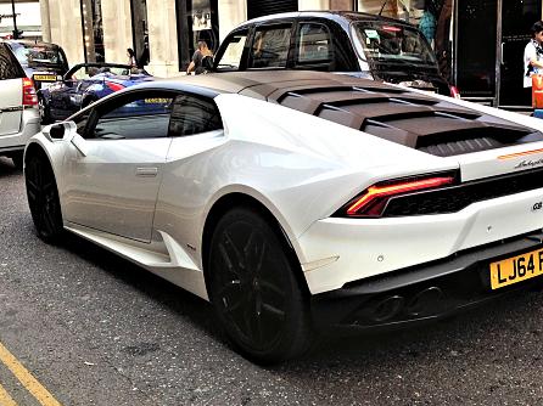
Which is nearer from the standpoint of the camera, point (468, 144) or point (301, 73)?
point (468, 144)

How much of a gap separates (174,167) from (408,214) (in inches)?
57.7

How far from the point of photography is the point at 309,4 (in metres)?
17.3

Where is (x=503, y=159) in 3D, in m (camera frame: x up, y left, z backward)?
(0.20, -1.06, -3.28)

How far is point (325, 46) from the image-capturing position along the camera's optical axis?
26.4ft

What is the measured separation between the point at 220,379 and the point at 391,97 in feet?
5.99

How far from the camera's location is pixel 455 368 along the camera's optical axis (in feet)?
11.2

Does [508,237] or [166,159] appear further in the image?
[166,159]

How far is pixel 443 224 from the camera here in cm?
307

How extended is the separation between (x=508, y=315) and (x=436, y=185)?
133 centimetres

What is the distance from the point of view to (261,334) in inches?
135

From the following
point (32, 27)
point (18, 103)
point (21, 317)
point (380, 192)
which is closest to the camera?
point (380, 192)

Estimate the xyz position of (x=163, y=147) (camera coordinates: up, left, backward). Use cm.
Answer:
(32, 62, -417)

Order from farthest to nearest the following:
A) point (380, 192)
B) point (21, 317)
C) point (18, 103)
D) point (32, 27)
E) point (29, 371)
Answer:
point (32, 27)
point (18, 103)
point (21, 317)
point (29, 371)
point (380, 192)

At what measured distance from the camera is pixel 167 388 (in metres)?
3.36

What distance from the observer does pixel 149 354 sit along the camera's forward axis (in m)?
3.75

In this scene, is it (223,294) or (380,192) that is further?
(223,294)

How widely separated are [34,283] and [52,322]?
2.73ft

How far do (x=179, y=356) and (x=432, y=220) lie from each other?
4.91ft

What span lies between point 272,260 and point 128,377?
2.99 feet

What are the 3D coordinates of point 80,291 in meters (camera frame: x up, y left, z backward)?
(-0.57, 1.24, -4.79)

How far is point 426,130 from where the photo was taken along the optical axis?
11.1ft

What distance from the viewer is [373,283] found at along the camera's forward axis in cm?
303
